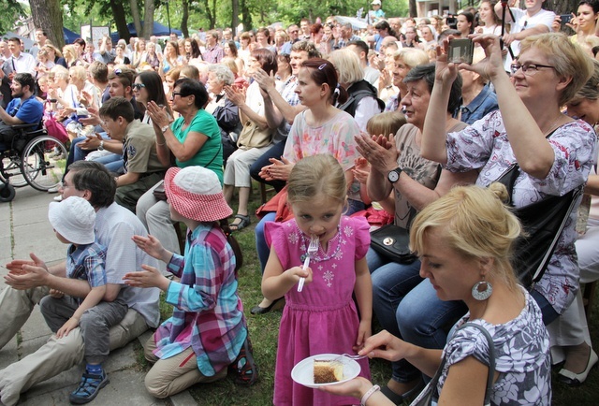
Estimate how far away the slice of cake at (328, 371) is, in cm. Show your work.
Opposite edges: (313, 371), (343, 371)
Actual size ≈ 10.9 cm
Apparent size = 343 - 313 = 30 px
Focal length ≈ 530 px
Distance from the camera = focal length * actual size / apparent size = 530 * 10.9 / 30 = 192.6 cm
